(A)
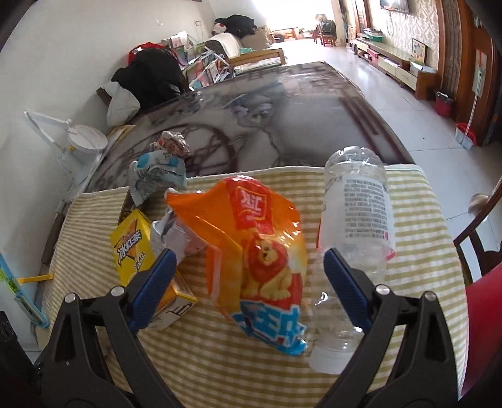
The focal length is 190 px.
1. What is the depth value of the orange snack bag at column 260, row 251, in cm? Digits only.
11.0
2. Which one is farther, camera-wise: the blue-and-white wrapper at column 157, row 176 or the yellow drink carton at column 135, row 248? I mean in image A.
blue-and-white wrapper
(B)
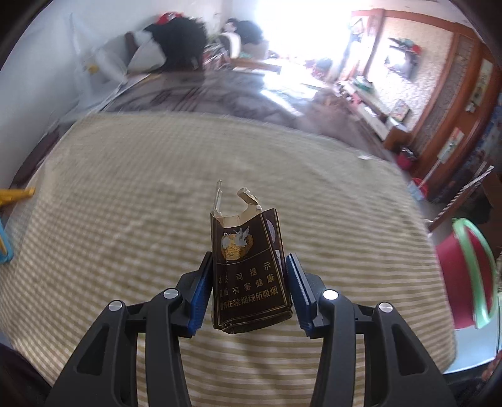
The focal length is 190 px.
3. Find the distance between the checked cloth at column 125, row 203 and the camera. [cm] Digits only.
19.7
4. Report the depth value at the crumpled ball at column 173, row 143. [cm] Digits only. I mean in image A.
24.6
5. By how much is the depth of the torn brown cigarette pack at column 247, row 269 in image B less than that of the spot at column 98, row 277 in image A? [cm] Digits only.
9.8
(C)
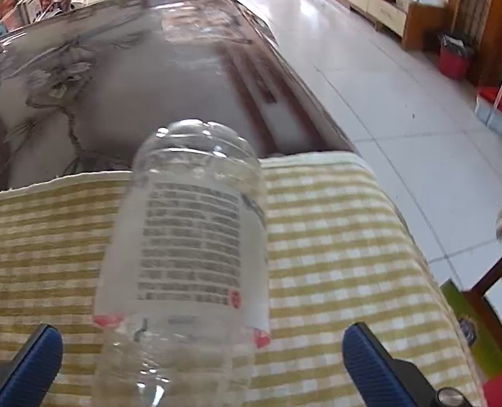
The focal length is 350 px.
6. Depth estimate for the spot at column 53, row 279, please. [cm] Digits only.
15.6
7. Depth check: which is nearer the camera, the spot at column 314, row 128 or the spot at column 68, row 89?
spot at column 314, row 128
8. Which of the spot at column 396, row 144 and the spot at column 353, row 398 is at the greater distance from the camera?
spot at column 396, row 144
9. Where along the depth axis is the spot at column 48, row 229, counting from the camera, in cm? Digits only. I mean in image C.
17.7
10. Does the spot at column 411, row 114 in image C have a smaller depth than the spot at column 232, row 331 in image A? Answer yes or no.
no
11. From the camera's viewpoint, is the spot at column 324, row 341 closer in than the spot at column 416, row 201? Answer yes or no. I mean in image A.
yes
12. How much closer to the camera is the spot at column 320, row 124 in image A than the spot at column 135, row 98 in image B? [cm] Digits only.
11.9
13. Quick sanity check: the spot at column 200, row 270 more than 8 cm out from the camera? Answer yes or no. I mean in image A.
yes
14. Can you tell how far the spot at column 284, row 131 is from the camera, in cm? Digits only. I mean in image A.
27.6
